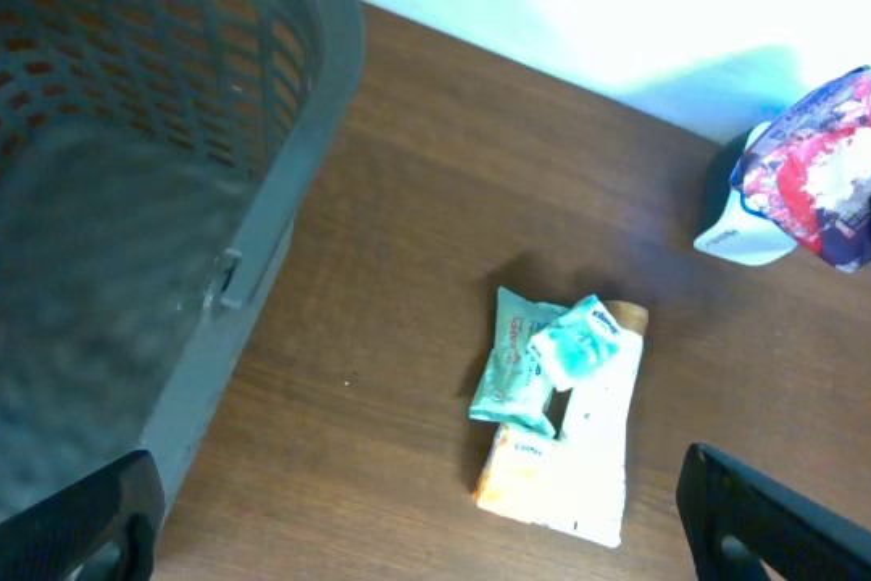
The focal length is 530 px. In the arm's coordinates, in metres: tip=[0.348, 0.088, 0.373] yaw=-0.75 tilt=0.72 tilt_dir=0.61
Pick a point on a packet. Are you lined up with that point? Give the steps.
Packet: at (513, 392)
Spot straight below the gripper: (344, 434)
Gap right in the image ≈ 0.144 m
Gap up in the image ≈ 0.036 m
Image right, in the arm's axes = (cos(yaw), sin(yaw)) = (cos(-0.75), sin(-0.75)) = (0.732, -0.682)
Image up, in the arm's axes = (-sin(yaw), cos(yaw)) = (0.682, 0.732)
Move = gap right · image right + gap up · image up = 0.144 · (0.732, -0.682) + 0.036 · (0.682, 0.732) = (0.130, -0.072) m
Target = tip + move = (0.348, 0.088) + (0.130, -0.072) = (0.478, 0.016) m
Length of the move = √(0.130² + (-0.072)²) = 0.149 m
Lined up (within 0.02 m)? 0.149 ≥ 0.02, so no
